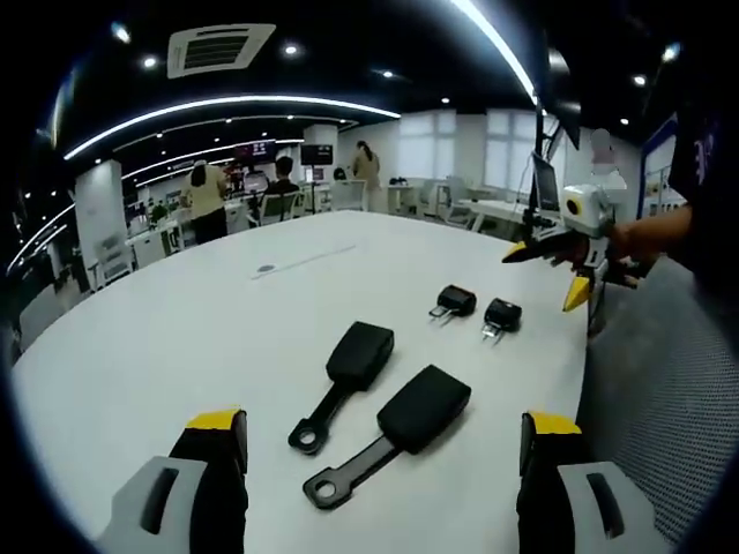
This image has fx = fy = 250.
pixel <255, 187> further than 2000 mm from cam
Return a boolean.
True

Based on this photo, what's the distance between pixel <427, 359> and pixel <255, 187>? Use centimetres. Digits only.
454.6

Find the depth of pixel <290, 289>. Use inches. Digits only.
17.8

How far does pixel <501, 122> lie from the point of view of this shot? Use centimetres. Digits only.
333.8

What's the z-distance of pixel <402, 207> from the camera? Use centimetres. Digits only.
441.2

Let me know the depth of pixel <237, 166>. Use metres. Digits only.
4.366

